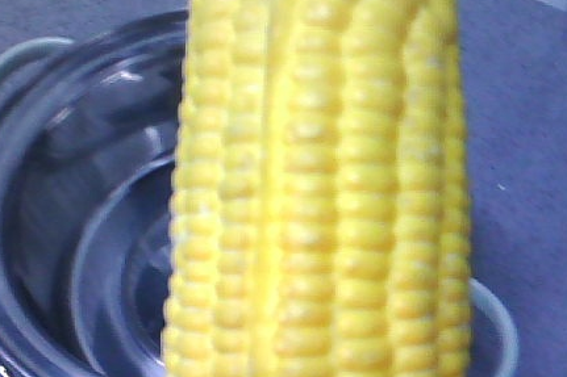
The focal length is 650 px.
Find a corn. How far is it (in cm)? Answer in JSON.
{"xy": [316, 338], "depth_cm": 8.3}
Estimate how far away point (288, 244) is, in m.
0.084
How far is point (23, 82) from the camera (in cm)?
33.2
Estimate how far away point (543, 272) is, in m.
0.433
